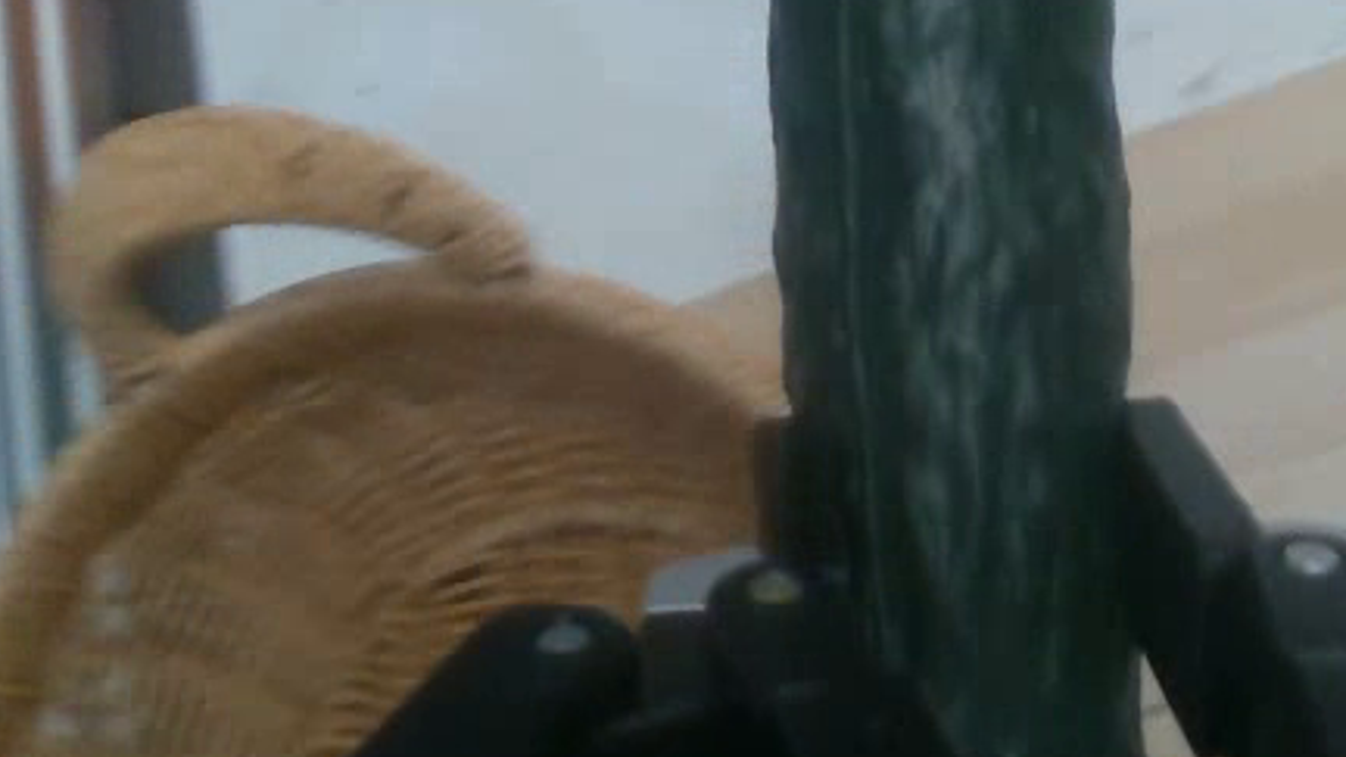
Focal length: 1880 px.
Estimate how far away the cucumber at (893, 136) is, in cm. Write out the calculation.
Real span ~ 3.1 cm
Endpoints: (773, 141), (1116, 129)
Span in pixels = sqrt((1116 - 773)**2 + (141 - 129)**2) = 343 px
Depth = focal length * real span / span in pixels = 1880 * 3.1 / 343 = 17.0 cm
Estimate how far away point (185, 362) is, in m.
0.386
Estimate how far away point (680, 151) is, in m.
0.429
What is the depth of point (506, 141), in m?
0.454
